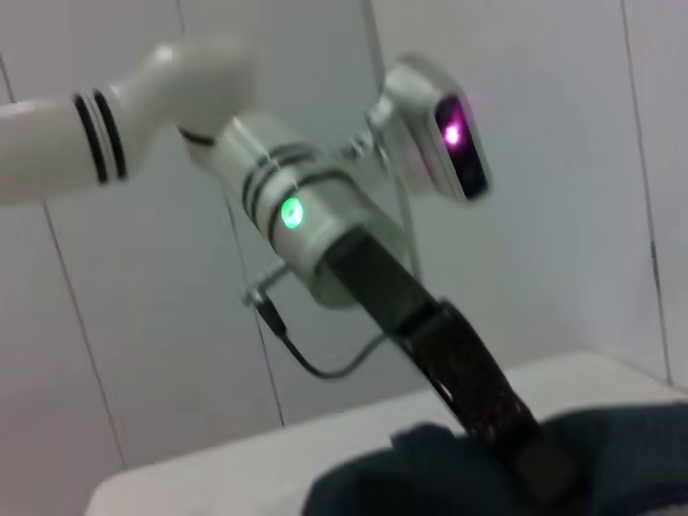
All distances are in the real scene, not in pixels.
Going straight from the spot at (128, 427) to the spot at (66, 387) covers 0.14 meters.
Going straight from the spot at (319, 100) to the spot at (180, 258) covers 0.40 meters.
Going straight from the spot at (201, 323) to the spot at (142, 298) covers 0.12 meters.
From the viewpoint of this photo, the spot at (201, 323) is 1.27 meters away.
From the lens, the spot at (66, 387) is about 1.30 meters away.
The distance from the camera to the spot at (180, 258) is 1.24 meters.
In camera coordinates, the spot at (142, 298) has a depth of 1.26 meters.
